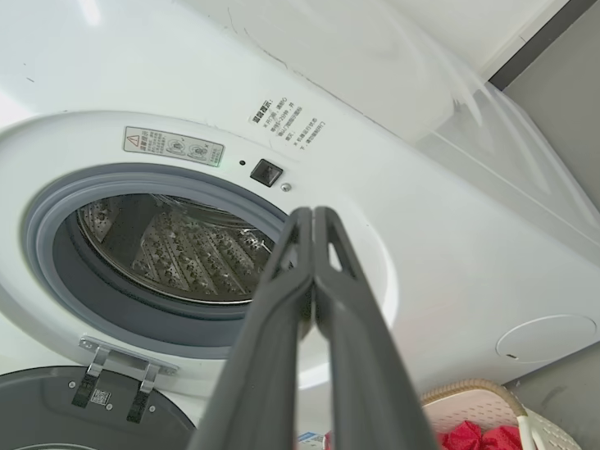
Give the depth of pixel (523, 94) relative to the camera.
Approximately 817 millimeters.
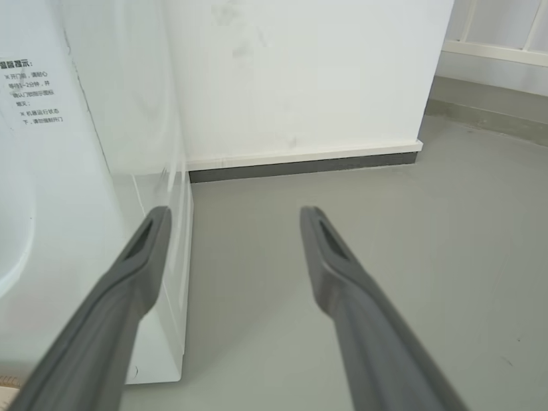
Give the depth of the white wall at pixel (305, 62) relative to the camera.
Approximately 820 millimeters.
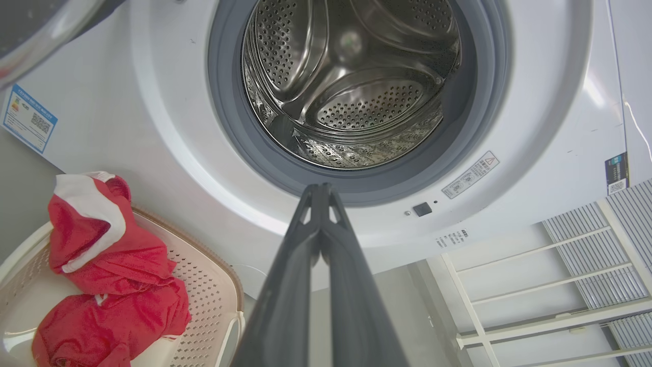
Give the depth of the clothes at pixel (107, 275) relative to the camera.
Approximately 347 millimeters.
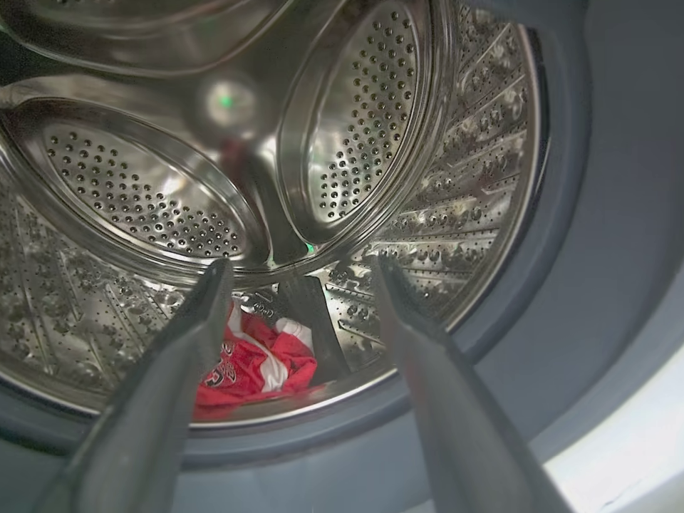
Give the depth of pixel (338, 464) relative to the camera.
Approximately 228 millimeters.
